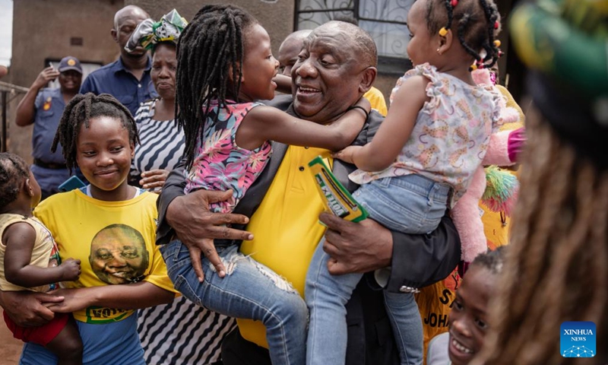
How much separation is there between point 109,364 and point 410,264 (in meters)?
1.53

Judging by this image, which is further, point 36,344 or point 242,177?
point 36,344

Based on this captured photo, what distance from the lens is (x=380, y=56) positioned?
643 cm

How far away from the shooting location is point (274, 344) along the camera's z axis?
2.01m

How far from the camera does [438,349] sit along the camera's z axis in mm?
2129

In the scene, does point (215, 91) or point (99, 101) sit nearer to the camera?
point (215, 91)

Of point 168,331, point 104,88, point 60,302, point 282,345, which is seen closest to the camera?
point 282,345

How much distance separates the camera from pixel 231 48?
2225 millimetres

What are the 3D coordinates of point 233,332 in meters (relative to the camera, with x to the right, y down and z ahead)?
(-0.29, 0.62, 2.46)

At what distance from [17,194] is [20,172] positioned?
109 mm

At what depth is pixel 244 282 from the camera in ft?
6.68

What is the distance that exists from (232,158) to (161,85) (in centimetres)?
163

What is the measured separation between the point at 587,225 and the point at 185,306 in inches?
104

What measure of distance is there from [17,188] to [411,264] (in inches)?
71.2

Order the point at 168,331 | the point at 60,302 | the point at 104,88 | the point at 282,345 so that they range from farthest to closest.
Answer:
the point at 104,88 > the point at 168,331 > the point at 60,302 > the point at 282,345

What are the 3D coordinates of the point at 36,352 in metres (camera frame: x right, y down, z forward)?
(-1.22, 0.77, 2.70)

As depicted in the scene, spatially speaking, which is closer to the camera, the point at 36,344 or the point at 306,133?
the point at 306,133

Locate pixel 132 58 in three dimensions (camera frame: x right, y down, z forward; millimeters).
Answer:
(-1321, -952, 4570)

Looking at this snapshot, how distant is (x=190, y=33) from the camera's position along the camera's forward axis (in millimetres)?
2340

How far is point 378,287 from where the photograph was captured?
2160 millimetres

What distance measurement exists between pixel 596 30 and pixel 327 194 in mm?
1256

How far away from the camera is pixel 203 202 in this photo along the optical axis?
2.15 meters

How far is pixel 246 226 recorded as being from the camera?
2205mm
